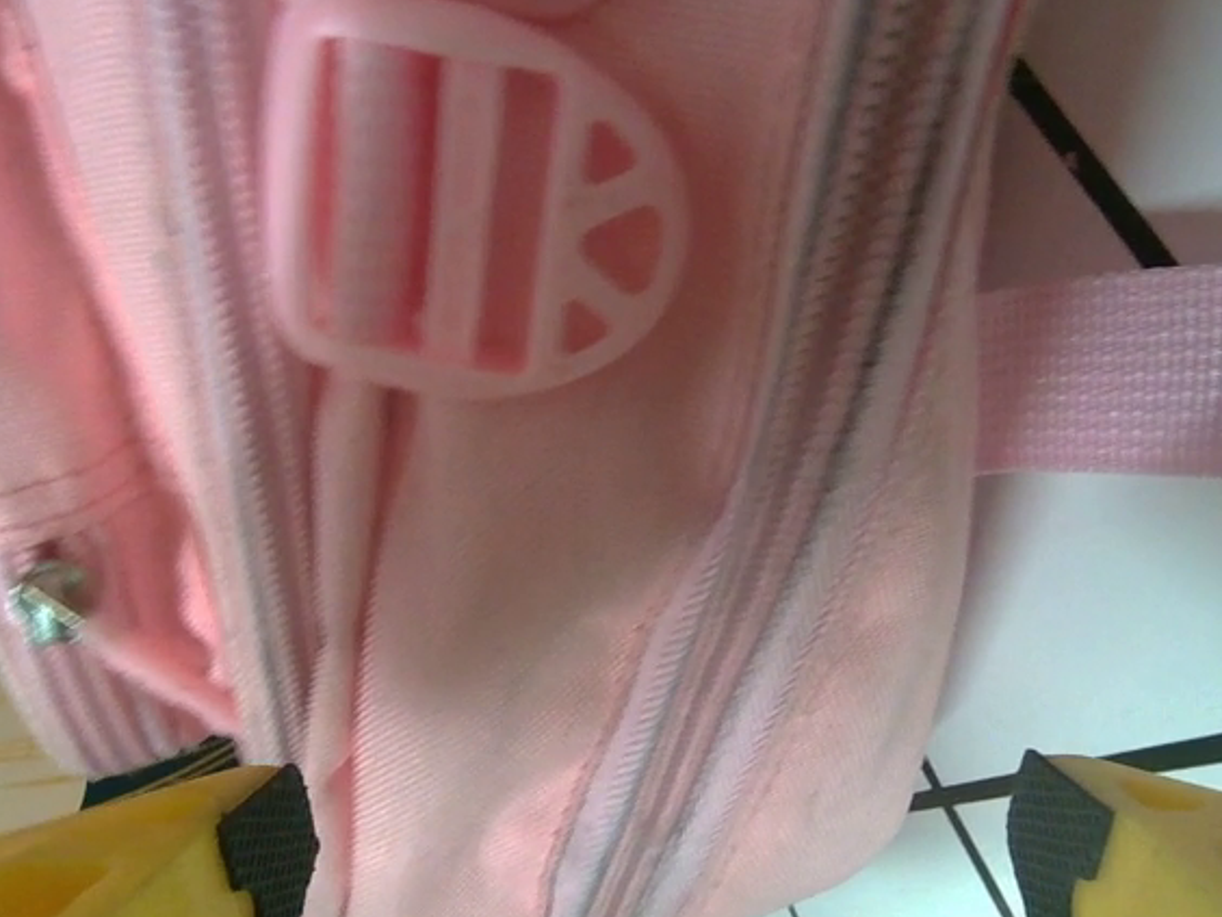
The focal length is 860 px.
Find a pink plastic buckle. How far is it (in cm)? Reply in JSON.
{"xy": [469, 200], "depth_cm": 8.0}
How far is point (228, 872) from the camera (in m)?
0.078
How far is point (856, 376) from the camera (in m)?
0.093
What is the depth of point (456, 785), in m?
0.117
